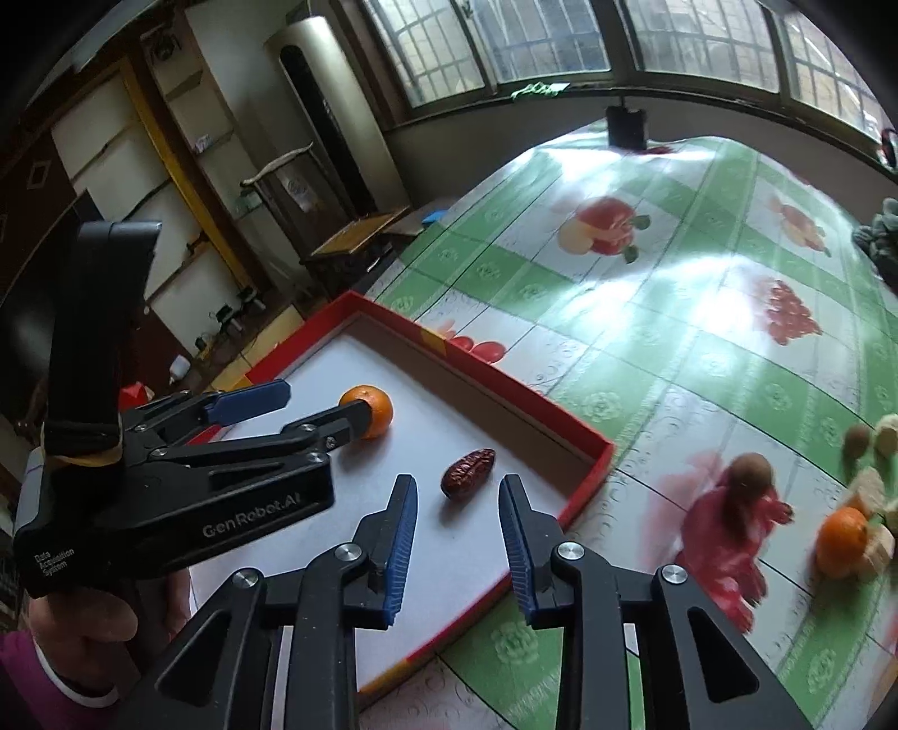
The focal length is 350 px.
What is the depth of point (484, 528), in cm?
16.1
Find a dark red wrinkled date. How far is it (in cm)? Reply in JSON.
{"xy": [469, 472], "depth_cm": 16.7}
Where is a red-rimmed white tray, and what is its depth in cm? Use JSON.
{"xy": [453, 404], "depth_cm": 21.5}
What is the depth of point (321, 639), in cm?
5.0
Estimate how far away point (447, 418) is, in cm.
21.0
